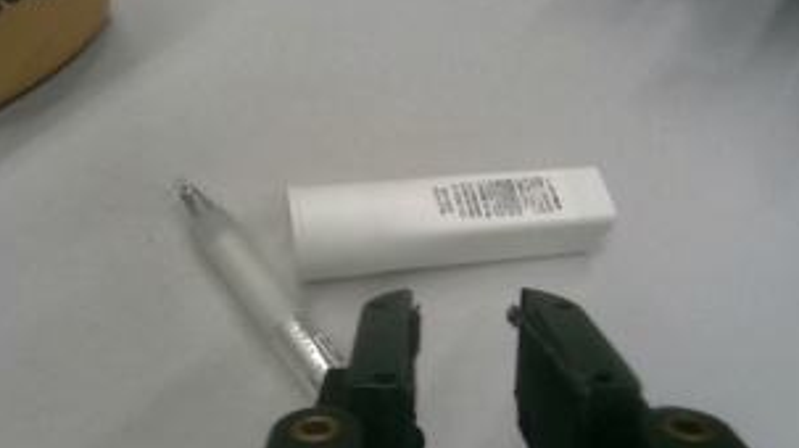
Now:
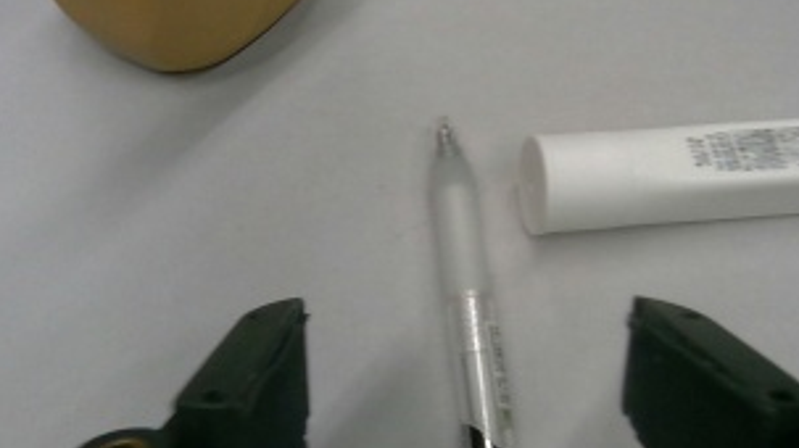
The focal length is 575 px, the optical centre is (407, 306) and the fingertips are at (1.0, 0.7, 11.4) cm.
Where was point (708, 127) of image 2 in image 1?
[452, 178]
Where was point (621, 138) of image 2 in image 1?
[370, 189]
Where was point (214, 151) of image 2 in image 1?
out of view
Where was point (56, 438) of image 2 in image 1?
out of view
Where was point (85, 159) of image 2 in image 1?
out of view
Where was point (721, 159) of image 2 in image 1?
[463, 207]
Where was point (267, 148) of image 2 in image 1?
[29, 202]
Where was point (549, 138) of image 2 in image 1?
[300, 190]
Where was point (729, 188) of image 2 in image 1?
[473, 233]
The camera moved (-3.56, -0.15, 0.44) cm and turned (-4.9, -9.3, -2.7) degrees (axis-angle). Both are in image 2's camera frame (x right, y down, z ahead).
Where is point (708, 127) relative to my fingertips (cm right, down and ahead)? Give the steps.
In image 1: (452, 178)
Lens distortion: small
Without the rotation = (452, 178) rotated by (4.9, 9.3, 2.7) degrees = (558, 125)
Shift in x = 558 - 708 = -150 px
Pixels from centre = 558 - 407 = 151 px
Depth = (focal length * move right - pixels from centre * move ahead) / shift = (575 * (-3.56) - 151 * 0.44) / (-150) = (-2047 - 66.44) / (-150) = -2113.44 / (-150) = 14.1 cm
Right of the camera = (x - centre x) * depth / focal length = (708 - 407) * 14.1 / 575 = 7.4 cm
Down from the camera = (y - centre y) * depth / focal length = (127 - 306) * 14.1 / 575 = -4.4 cm
From the fingertips = (right, down, depth) - fingertips = (7.4, -4.4, 14.1) - (1.0, 0.7, 11.4) = (6.4, -5.1, 2.7) cm
Is that point where the fingertips would close? no
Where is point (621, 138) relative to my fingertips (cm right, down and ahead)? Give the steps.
In image 1: (370, 189)
Lens distortion: small
Without the rotation = (370, 189) rotated by (4.9, 9.3, 2.7) degrees = (471, 137)
Shift in x = 471 - 621 = -150 px
Pixels from centre = 471 - 407 = 64 px
Depth = (focal length * move right - pixels from centre * move ahead) / shift = (575 * (-3.56) - 64 * 0.44) / (-150) = (-2047 - 28.16) / (-150) = -2075.16 / (-150) = 13.8 cm
Right of the camera = (x - centre x) * depth / focal length = (621 - 407) * 13.8 / 575 = 5.1 cm
Down from the camera = (y - centre y) * depth / focal length = (138 - 306) * 13.8 / 575 = -4.0 cm
From the fingertips = (right, down, depth) - fingertips = (5.1, -4.0, 13.8) - (1.0, 0.7, 11.4) = (4.1, -4.7, 2.4) cm
Is that point where the fingertips would close? no
